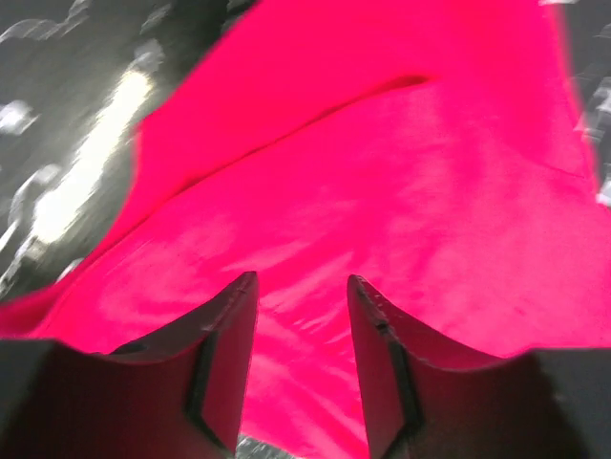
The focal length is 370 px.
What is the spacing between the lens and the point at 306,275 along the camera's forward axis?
0.794 feet

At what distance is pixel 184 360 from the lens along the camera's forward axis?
62mm

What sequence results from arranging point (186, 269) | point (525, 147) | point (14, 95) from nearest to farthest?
1. point (14, 95)
2. point (186, 269)
3. point (525, 147)

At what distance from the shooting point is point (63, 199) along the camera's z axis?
197mm

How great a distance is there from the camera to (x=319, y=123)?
0.696 feet

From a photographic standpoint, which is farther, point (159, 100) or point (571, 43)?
point (571, 43)

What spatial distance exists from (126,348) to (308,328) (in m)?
0.189

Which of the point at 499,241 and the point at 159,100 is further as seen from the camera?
the point at 499,241

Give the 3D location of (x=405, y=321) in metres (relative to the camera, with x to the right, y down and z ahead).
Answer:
(0.025, 0.022, 0.094)

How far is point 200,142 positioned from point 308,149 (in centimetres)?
6.1

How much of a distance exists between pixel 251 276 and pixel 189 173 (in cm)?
10.3

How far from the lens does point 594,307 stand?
0.332 m

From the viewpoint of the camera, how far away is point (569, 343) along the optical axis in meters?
0.330

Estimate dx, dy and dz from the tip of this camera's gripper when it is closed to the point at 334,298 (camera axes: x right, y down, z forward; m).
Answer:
(0.020, 0.025, 0.101)

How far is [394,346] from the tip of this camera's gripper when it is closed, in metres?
0.075

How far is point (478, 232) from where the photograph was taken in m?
0.267

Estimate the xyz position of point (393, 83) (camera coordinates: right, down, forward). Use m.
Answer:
(0.050, -0.085, 0.211)

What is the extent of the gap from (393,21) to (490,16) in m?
0.062

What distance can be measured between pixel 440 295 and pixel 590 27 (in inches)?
7.91

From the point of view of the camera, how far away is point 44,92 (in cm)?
17.7

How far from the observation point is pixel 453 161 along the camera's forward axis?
24.0cm

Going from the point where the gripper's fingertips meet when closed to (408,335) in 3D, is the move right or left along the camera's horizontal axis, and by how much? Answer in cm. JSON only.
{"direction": "right", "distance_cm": 2.5}

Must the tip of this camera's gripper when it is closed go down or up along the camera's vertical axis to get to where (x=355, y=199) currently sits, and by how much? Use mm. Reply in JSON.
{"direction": "up", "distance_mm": 40}

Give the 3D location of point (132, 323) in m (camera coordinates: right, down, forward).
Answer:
(-0.108, 0.056, 0.228)

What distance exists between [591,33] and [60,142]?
32.6cm

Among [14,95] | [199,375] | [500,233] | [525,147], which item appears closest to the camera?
[199,375]
